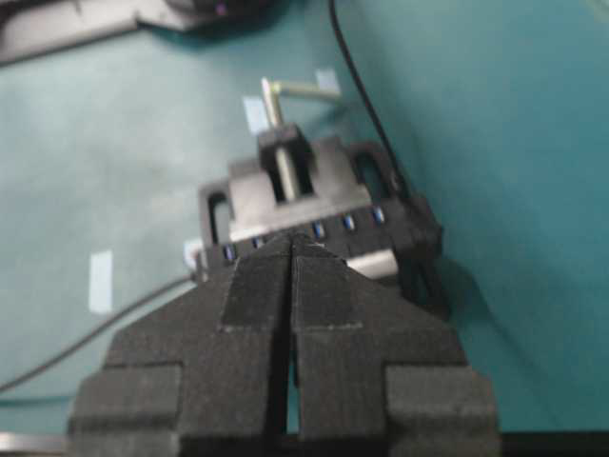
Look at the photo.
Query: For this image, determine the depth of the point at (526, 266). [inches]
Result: 17.0
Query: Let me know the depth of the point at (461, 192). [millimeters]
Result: 487
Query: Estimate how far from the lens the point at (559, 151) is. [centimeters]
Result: 49.5
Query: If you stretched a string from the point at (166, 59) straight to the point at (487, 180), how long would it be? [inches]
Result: 15.1
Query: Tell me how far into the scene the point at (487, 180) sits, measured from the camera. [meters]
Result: 0.490
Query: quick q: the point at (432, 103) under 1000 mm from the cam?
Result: Yes.
